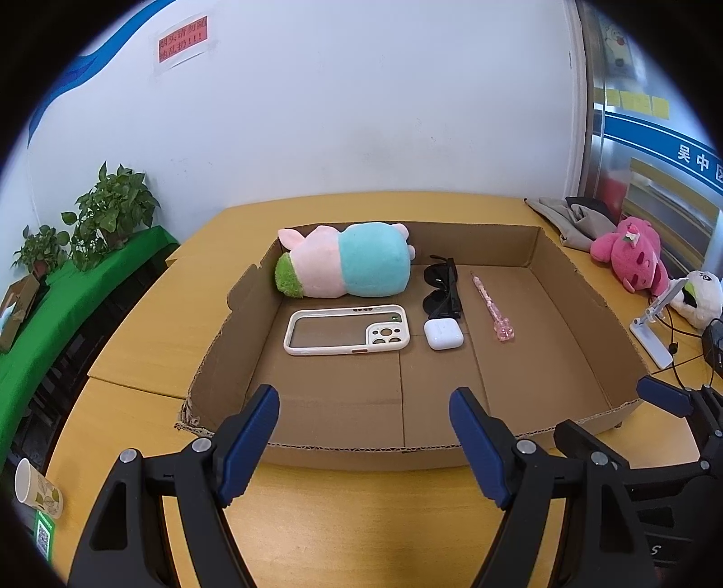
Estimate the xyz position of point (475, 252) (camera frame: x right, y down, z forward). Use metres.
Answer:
(0.187, -0.103, 0.432)

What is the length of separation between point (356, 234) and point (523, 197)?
0.768m

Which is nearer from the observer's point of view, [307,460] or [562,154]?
[307,460]

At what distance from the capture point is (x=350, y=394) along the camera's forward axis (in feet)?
0.908

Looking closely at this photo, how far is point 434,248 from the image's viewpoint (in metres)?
0.432

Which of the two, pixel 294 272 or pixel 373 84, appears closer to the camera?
pixel 294 272

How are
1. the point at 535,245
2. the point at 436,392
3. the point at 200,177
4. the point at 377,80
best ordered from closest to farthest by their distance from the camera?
the point at 436,392
the point at 535,245
the point at 377,80
the point at 200,177

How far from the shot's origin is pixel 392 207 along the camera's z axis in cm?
68.8

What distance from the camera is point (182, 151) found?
0.679m

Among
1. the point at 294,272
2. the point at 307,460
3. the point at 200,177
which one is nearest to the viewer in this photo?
the point at 307,460

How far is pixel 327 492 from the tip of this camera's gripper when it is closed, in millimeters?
143

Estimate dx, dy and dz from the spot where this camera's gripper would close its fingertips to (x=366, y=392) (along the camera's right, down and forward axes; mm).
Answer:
(3, 45, 148)

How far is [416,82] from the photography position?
1.880 feet

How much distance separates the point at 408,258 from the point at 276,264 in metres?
0.182

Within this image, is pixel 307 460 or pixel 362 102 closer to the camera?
pixel 307 460

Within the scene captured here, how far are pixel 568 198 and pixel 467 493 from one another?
0.908 m

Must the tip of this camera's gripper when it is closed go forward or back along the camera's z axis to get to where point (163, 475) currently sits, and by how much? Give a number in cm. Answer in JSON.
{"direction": "back", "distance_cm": 7.3}

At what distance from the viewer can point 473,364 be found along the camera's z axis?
0.972 feet

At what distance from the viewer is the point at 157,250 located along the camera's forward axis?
0.876 m

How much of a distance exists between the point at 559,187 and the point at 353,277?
0.901 metres

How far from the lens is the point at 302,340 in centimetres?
33.5

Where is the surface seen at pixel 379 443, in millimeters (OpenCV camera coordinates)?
(14, 117, 235)

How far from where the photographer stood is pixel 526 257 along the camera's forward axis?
0.431 meters

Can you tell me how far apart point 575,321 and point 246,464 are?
1.329 ft

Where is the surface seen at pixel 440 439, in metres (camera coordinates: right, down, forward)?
(0.071, 0.116, 0.233)

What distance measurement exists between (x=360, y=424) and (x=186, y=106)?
3.346 feet

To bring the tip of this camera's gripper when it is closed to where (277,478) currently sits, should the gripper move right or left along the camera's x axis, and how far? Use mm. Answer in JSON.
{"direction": "left", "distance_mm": 78}
